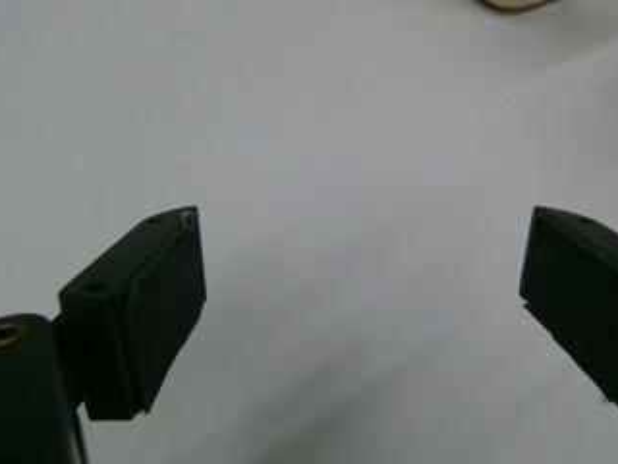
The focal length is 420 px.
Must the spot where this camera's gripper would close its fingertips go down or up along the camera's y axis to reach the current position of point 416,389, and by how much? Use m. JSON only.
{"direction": "down", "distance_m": 0.045}

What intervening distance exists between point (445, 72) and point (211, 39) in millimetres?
137

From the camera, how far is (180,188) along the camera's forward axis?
18.3 cm

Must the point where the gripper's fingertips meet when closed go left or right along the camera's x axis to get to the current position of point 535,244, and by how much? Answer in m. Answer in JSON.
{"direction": "right", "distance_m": 0.035}

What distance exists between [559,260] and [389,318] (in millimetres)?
75

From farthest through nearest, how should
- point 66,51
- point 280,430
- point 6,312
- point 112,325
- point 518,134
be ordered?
1. point 66,51
2. point 518,134
3. point 6,312
4. point 280,430
5. point 112,325

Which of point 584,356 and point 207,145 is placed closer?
point 584,356

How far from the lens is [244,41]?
247mm

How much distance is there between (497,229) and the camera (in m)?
0.176

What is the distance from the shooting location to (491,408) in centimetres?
13.4

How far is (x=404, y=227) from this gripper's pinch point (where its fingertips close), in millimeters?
67

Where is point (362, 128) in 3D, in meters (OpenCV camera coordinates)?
(0.027, -0.052, 0.209)

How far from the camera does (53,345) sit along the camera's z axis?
0.065 m

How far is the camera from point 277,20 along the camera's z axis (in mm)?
261

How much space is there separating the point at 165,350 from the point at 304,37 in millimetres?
220

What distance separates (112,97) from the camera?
215 mm

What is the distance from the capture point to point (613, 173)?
198 mm

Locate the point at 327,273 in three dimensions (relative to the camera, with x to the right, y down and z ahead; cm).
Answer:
(0.7, 1.6, 16.2)

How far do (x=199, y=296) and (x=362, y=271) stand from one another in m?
0.078

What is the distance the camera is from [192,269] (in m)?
0.096

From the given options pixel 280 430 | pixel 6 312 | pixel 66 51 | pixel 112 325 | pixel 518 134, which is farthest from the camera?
pixel 66 51

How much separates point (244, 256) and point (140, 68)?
13.3 cm

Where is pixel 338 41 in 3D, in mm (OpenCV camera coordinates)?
(18, -115, 252)

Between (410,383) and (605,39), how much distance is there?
278 mm

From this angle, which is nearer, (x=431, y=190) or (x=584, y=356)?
(x=584, y=356)

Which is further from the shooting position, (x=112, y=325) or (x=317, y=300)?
(x=317, y=300)

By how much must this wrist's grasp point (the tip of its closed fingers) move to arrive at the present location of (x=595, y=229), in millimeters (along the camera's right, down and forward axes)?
(42, -8, -29)
